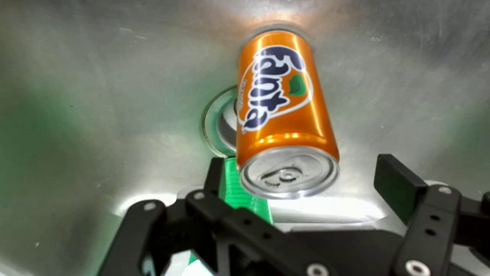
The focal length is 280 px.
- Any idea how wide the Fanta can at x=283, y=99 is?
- 5.2 cm
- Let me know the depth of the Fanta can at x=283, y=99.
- 15.1 cm
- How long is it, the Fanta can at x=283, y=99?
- 11.4 cm
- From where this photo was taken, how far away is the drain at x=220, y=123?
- 28.1 cm
